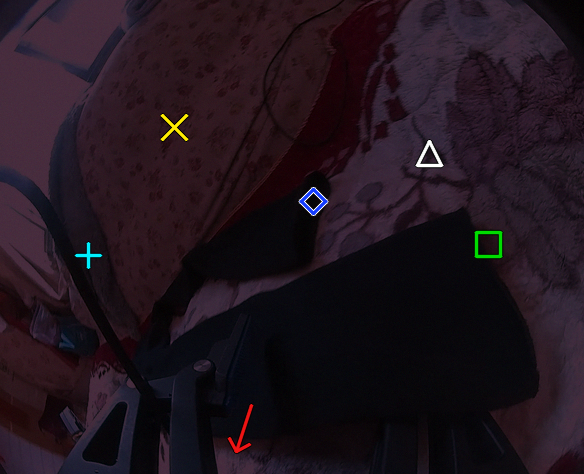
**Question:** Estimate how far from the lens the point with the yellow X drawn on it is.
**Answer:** 15.3 inches

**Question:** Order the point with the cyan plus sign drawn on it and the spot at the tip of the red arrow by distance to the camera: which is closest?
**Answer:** the spot at the tip of the red arrow

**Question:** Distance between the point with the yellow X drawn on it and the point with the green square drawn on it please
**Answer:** 19.8 inches

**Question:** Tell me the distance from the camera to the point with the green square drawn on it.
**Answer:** 3.7 inches

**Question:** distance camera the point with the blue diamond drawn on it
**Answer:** 8.5 inches

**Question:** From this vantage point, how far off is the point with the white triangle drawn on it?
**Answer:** 6.0 inches

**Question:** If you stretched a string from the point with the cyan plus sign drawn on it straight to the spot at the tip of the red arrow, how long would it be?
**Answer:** 27.1 inches

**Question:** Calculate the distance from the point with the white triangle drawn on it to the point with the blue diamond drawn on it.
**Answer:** 4.5 inches

